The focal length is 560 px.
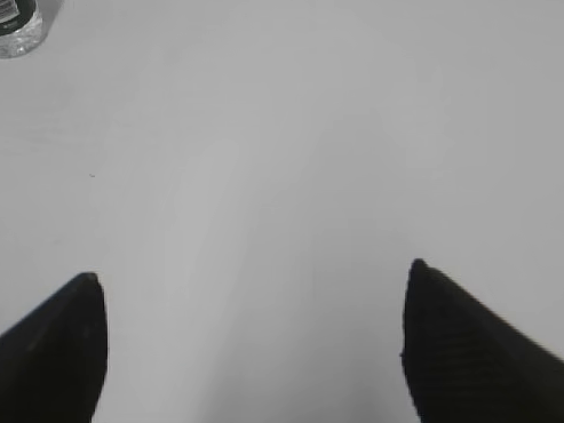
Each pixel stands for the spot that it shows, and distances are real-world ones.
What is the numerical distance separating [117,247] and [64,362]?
0.915 ft

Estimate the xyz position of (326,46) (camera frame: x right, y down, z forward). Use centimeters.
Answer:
(3.8, -14.3, 48.1)

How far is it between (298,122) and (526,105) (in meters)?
0.184

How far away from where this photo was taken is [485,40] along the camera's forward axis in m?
0.495

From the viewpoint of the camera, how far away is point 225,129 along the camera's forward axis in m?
0.424

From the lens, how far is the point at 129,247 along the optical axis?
36.6 cm

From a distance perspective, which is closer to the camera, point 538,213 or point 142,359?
point 142,359

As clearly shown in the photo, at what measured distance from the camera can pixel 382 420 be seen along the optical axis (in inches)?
12.53

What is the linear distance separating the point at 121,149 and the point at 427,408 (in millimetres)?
342

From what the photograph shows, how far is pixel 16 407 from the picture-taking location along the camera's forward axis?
0.078m

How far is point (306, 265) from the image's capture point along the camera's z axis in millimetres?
366

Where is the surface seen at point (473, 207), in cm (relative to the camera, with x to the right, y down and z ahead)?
(13.3, -0.3, 39.8)

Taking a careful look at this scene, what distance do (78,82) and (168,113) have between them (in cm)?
8.1

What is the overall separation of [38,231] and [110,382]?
0.116m

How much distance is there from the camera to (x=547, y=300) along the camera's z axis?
0.364 meters

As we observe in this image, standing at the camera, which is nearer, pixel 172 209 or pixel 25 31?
pixel 172 209

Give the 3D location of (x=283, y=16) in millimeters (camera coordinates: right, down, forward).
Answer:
(1, -176, 501)

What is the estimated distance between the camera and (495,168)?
1.370 feet

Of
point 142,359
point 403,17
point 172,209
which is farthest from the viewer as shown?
point 403,17

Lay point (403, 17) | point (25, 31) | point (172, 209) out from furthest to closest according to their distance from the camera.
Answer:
point (403, 17)
point (25, 31)
point (172, 209)

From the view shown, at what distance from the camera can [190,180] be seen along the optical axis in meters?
0.398

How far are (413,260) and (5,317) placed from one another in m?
0.256

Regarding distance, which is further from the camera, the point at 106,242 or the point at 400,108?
the point at 400,108
